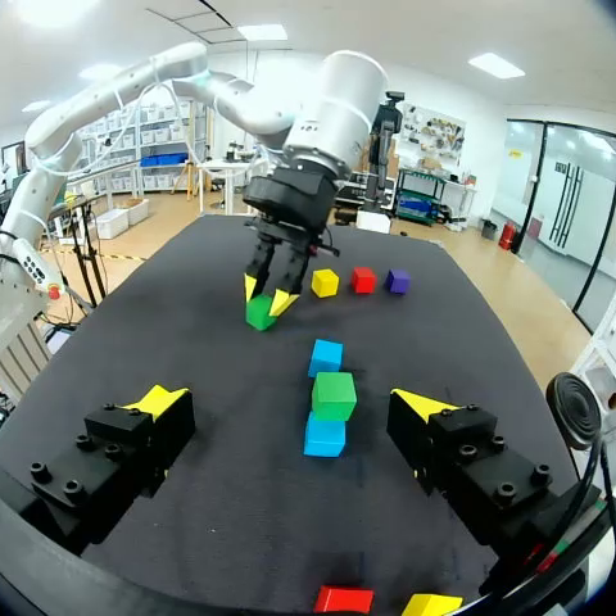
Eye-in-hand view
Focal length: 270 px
With respect to the purple cube at pixel column 397, row 279, what is the relative position of the blue cube at pixel column 325, row 439 along the camera's left/right, up/down and forward/back axes? Give it in m. Positive means right and down and forward. -> (-0.143, 0.144, -0.244)
Based on the photo, is the green cube at pixel column 334, row 398 too wide to grip with fingers that open to 0.08 metres? (yes/no) -> no
When the yellow cube at pixel column 325, row 279 is moved over to the blue cube at pixel column 325, row 439, does it end up farther from the camera or closer to it? -> closer
Would getting the yellow cube at pixel column 325, row 279 to the green cube at pixel column 334, row 398 involve moving it closer to the camera or farther from the camera? -> closer
Which way does the yellow cube at pixel column 325, row 279 have to go in the picture to reach the green cube at pixel column 334, row 398? Up or down? -> down
